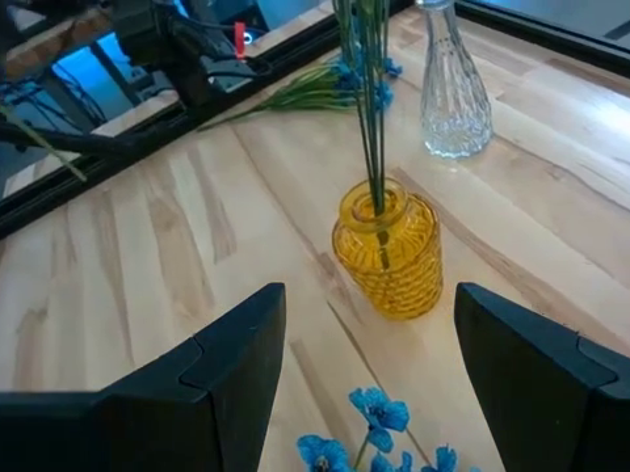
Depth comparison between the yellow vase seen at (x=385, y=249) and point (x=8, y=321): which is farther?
Point (x=8, y=321).
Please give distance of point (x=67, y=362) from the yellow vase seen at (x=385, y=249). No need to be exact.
Best guess: 334 millimetres.
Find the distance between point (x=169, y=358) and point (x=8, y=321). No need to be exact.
approx 532 millimetres
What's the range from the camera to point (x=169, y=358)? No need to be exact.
67 millimetres.
